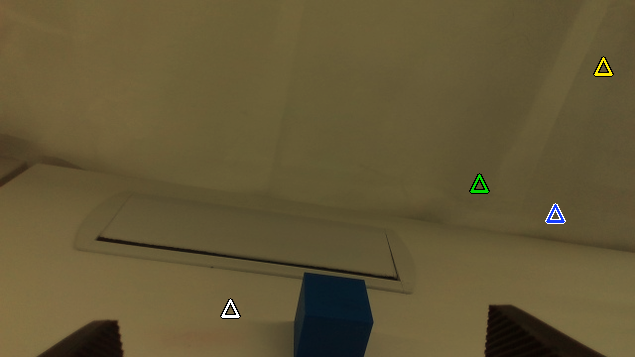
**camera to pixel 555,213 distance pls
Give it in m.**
Approximately 0.605 m.

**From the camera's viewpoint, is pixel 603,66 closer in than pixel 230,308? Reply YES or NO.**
NO.

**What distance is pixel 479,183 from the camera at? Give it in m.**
Approximately 0.580 m.

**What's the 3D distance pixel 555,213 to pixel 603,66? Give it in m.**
Approximately 0.197 m.

